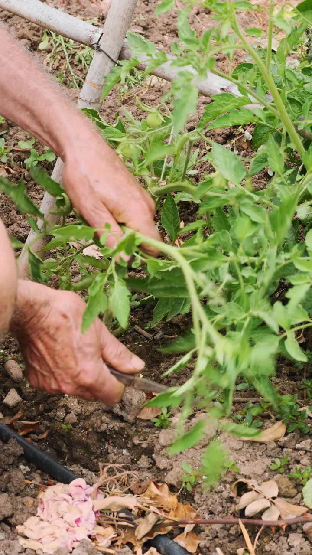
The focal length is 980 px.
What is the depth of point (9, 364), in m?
1.321
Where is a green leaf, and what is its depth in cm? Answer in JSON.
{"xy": [94, 301], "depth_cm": 96.7}
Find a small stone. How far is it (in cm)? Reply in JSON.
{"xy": [130, 404], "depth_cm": 123.7}
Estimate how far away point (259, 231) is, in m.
1.009
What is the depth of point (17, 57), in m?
1.291
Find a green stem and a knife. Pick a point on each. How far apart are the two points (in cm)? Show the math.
Green stem: at (272, 91), depth ≈ 104.1 cm
Knife: at (138, 382), depth ≈ 106.7 cm
Difference across the image ≈ 34.3 cm
Depth difference = 106.7 − 104.1 = 2.6 cm
Straight-line distance = √(difference across the image² + depth difference²) = √(34.3² + 2.6²) = 34.4 cm
